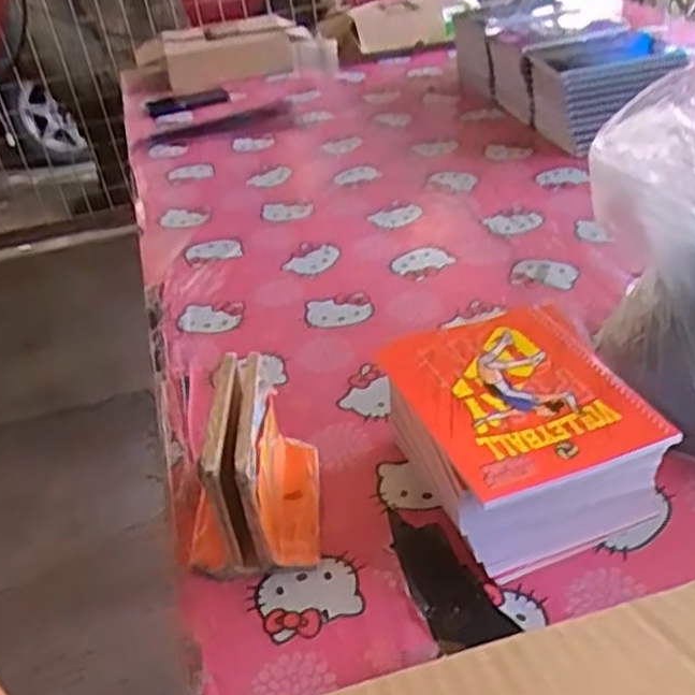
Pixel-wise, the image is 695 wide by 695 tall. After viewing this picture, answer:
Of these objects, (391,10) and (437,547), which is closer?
(437,547)

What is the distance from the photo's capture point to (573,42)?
1.330 meters

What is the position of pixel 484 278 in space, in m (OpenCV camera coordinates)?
(0.166, -0.079, 0.964)

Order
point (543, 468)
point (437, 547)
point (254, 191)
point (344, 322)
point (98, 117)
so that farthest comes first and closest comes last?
point (98, 117) → point (254, 191) → point (344, 322) → point (437, 547) → point (543, 468)

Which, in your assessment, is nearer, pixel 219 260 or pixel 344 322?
pixel 344 322

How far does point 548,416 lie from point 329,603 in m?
0.213

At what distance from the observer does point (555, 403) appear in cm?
56.2

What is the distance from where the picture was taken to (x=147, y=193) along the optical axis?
1373mm

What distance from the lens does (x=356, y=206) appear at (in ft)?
3.873

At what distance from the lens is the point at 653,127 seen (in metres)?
0.709

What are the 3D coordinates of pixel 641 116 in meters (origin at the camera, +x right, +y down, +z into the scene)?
(0.254, -0.195, 0.704)

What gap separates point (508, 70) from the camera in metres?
1.507

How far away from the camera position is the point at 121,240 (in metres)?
2.108

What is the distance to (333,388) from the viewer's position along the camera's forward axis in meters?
0.815

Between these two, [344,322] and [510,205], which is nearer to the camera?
[344,322]

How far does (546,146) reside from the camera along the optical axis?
1293mm

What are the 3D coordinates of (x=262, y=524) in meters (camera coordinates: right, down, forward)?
(-0.062, 0.131, 0.573)

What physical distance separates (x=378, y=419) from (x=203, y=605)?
25.3 centimetres

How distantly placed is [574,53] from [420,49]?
52.5cm

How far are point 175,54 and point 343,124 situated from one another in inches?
18.00

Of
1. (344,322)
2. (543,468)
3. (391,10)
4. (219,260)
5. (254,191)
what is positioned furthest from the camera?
(391,10)

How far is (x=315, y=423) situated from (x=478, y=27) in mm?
1008

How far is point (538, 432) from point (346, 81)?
4.649 feet
